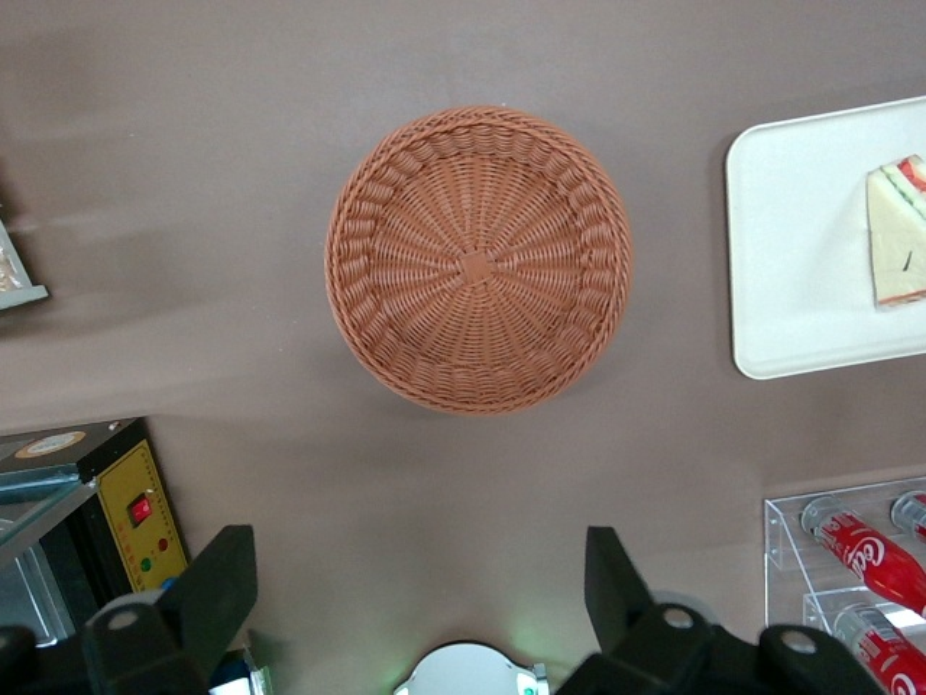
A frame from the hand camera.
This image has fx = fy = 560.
**Am I, at my fingertips, closer than 90 cm to the reddish-brown wicker basket located at (x=481, y=258)?**
Yes

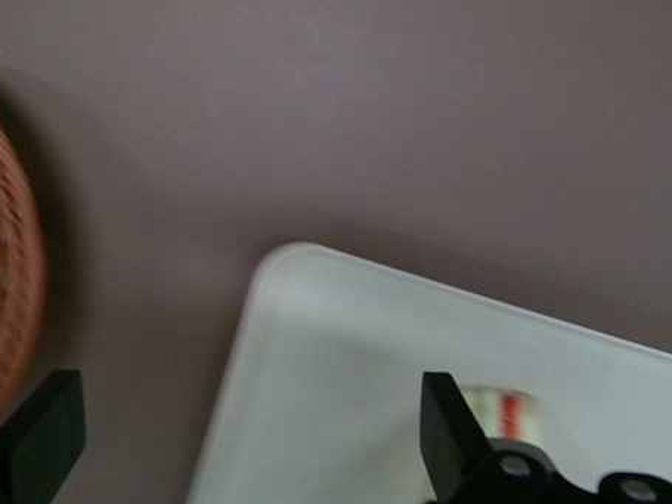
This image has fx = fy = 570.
**Am I, at my fingertips, closer than 51 cm to the sandwich located at (x=514, y=408)?**
Yes

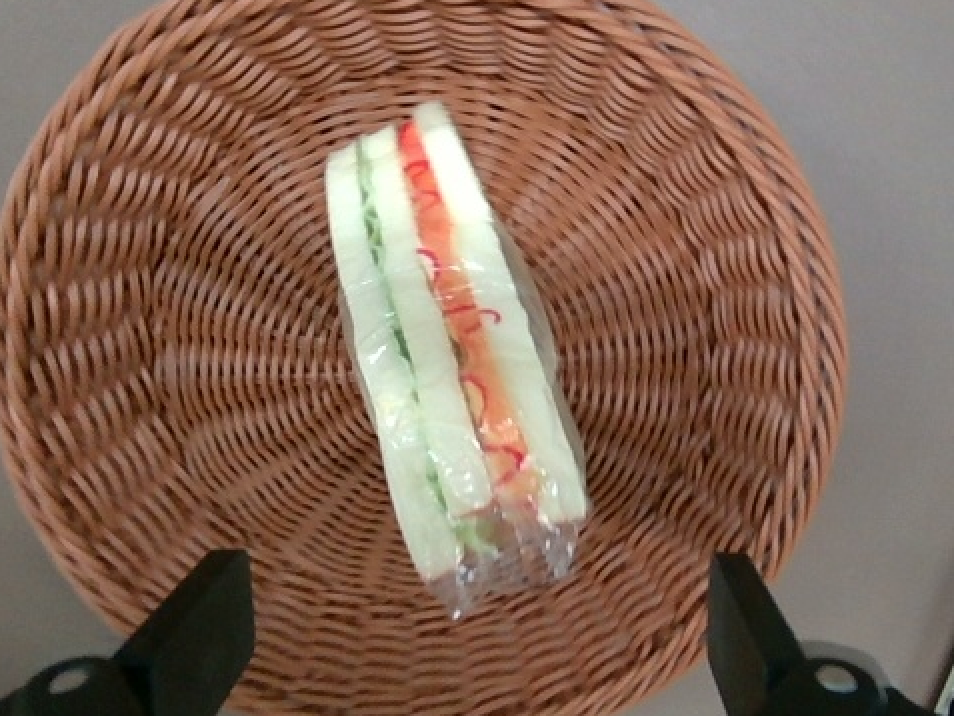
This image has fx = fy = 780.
**Am I, at my fingertips, closer than 20 cm to the sandwich located at (x=449, y=369)?**
Yes

